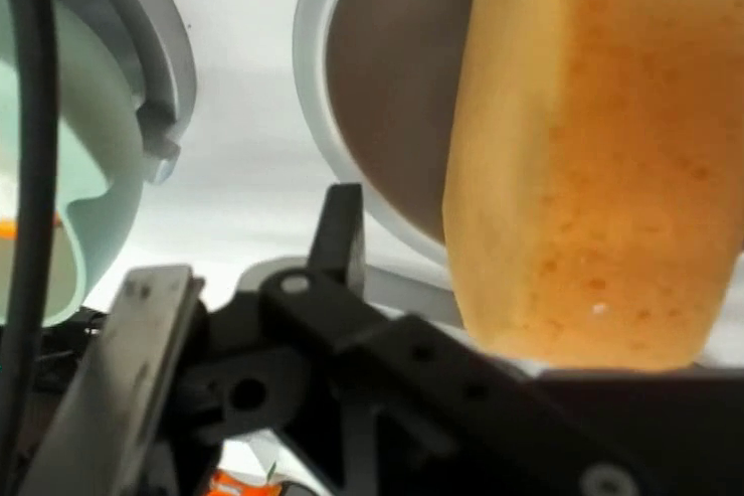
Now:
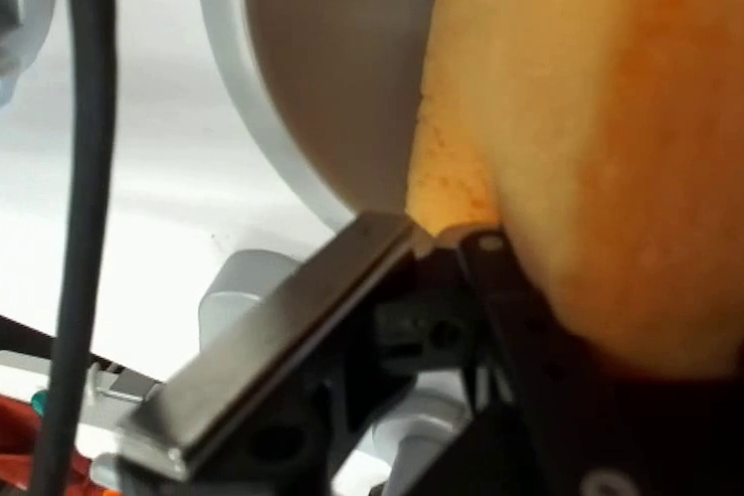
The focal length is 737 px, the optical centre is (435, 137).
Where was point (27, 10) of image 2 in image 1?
[180, 111]
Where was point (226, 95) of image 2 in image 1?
[320, 156]
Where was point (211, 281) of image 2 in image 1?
hidden
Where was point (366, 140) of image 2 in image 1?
[423, 179]
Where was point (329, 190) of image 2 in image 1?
[406, 221]
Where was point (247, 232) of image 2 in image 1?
hidden
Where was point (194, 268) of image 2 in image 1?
hidden
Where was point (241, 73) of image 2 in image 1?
[331, 142]
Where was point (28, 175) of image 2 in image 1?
[173, 223]
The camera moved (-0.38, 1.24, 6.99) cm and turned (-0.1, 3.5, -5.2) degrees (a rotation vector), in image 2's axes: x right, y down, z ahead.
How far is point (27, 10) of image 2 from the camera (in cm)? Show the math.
Match in image 1: (180, 111)
Lens distortion: small
Without the rotation = (180, 111) rotated by (0.1, -3.5, 5.2) degrees = (132, 83)
Parallax in x = 132 − 27 = 105 px
Pixels from centre = 132 − 435 = -303 px
Depth = (focal length × move right − pixels from centre × move ahead) / parallax = (737 × (-0.38) − (-303) × 6.99) / 105 = (-280.06 − (-2117.97)) / 105 = 1837.91 / 105 = 17.5 cm
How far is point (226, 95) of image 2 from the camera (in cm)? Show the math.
Match in image 1: (320, 156)
Lens distortion: small
Without the rotation = (320, 156) rotated by (0.1, -3.5, 5.2) degrees = (272, 142)
Parallax in y = 142 − 95 = 47 px
Pixels from centre = 142 − 137 = 5 px
Depth = (focal length × move down − pixels from centre × move ahead) / parallax = (737 × 1.24 − 5 × 6.99) / 47 = (913.88 − 34.95) / 47 = 878.93 / 47 = 18.7 cm
